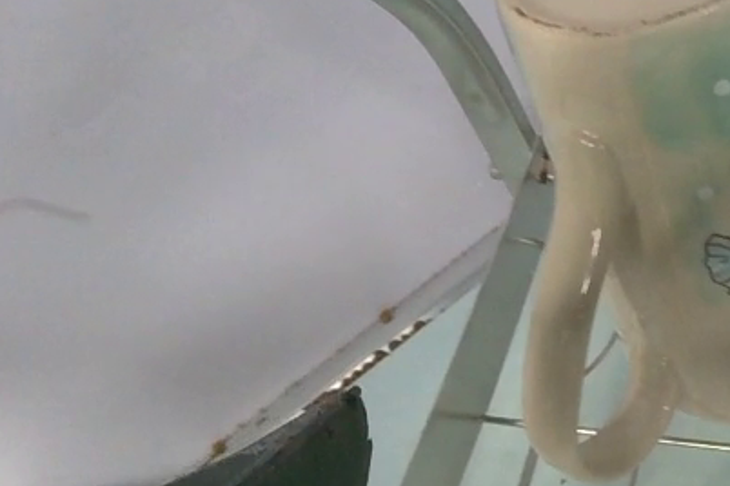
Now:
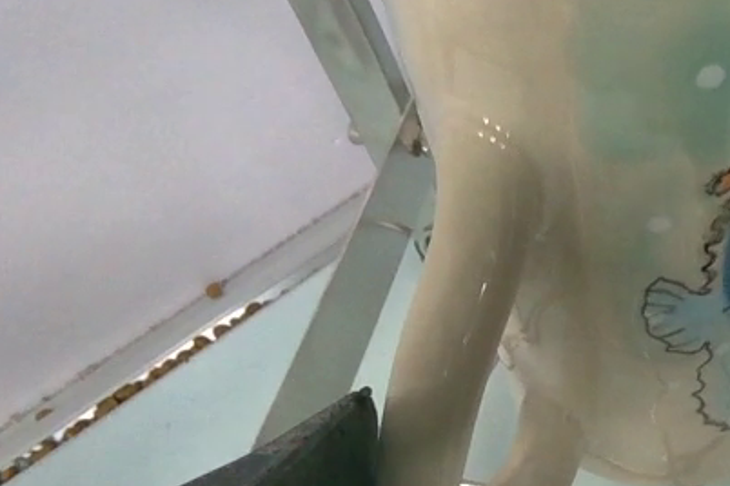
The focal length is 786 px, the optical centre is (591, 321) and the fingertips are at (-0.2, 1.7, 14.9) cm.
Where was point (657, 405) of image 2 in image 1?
out of view
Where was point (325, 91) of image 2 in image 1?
[471, 139]
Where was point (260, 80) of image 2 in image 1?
[417, 139]
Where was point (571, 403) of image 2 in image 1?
[665, 346]
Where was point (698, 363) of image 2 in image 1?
out of view
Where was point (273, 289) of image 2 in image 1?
[433, 309]
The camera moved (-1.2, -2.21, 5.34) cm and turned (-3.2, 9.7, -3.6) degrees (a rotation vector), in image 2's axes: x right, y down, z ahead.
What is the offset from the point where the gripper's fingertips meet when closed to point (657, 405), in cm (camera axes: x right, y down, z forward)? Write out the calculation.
In image 1: out of view, so can't triangulate
Depth by eye ~ 15.5 cm
Right of the camera = (x - centre x) * depth / focal length = (657 - 591) * 15.5 / 786 = 1.3 cm
Down from the camera = (y - centre y) * depth / focal length = (405 - 321) * 15.5 / 786 = 1.7 cm
Offset = (right, down, depth) - fingertips = (1.3, 1.7, 15.5) - (-0.2, 1.7, 14.9) = (1.5, 0.0, 0.6) cm
If I closed now, would that point be between the fingertips? yes
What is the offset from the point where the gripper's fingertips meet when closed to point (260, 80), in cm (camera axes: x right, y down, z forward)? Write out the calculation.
In image 1: (417, 139)
Lens distortion: small
With the camera's turn undone = (417, 139) rotated by (3.2, -9.7, 3.6) degrees = (281, 65)
Parallax in x = 281 - 260 = 21 px
Pixels from centre = 281 - 591 = -310 px
Depth = (focal length * move right - pixels from centre * move ahead) / parallax = (786 * (-1.2) - (-310) * 5.34) / 21 = (-943.2 - (-1655.4)) / 21 = 712.2 / 21 = 33.9 cm
Right of the camera = (x - centre x) * depth / focal length = (260 - 591) * 33.9 / 786 = -14.3 cm
Down from the camera = (y - centre y) * depth / focal length = (80 - 321) * 33.9 / 786 = -10.4 cm
Offset = (right, down, depth) - fingertips = (-14.3, -10.4, 33.9) - (-0.2, 1.7, 14.9) = (-14.1, -12.1, 19.0) cm
If I closed now, would that point be between the fingertips? no
